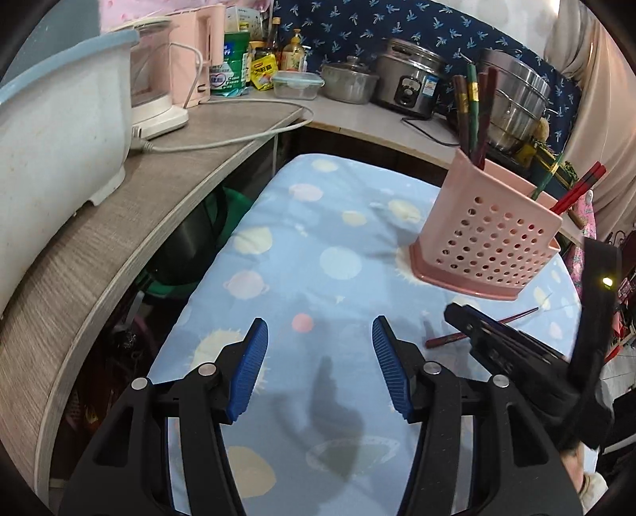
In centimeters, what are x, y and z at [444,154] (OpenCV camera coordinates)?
(29.8, -24.3, 48.9)

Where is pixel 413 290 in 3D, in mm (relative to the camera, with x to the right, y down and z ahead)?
(105, 36, 255)

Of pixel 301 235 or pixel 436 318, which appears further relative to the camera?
pixel 301 235

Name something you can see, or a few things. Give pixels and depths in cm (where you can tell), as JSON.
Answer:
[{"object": "grey woodgrain counter", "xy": [119, 237], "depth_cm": 16.4}, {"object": "navy curtain", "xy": [397, 24]}, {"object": "light blue cloth", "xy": [318, 237], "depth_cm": 28.6}]

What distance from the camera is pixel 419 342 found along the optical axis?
21.4 centimetres

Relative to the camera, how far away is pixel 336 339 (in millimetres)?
207

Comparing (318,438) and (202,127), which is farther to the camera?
(202,127)

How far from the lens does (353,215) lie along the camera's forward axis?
0.325 m

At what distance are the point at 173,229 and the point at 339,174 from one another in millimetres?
286

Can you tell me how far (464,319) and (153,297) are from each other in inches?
18.56

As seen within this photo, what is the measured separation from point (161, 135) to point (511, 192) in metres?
0.469

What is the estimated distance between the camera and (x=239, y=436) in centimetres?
14.0

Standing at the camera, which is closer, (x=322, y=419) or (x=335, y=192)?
(x=322, y=419)

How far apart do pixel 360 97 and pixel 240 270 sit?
67.3 centimetres

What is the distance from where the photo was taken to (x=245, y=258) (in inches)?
9.87

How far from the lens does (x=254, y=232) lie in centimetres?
27.8

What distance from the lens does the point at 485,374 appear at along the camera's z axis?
19.1cm

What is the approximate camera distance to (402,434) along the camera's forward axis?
0.154 m
